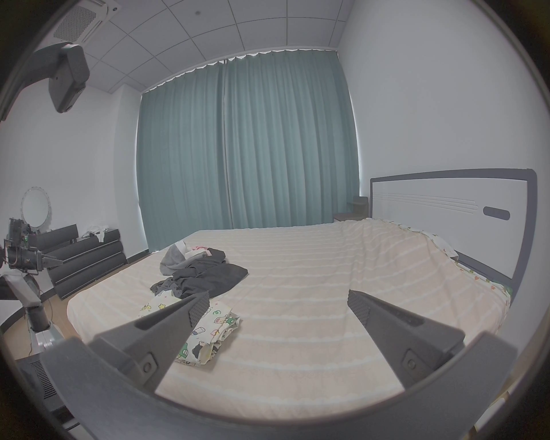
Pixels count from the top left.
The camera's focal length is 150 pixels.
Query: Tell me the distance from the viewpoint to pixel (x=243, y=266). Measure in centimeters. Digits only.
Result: 74.0
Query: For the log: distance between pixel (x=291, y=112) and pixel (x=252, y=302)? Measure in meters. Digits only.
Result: 2.005
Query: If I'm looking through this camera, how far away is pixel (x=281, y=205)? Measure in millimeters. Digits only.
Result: 1840
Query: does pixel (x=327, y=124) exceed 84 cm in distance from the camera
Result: Yep
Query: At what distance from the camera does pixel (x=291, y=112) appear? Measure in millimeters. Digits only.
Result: 1606
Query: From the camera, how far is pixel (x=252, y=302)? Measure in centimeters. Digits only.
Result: 46.2
